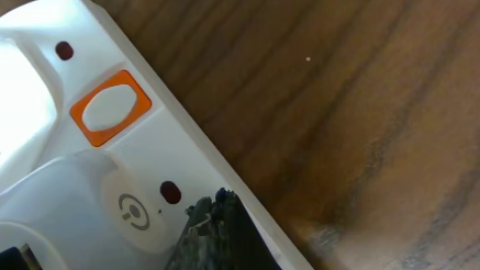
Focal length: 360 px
the orange button at pixel (99, 137), width
It's about 1.5 centimetres across.
Work out how long the orange button at pixel (99, 137) is.
Probably 2.1 centimetres.
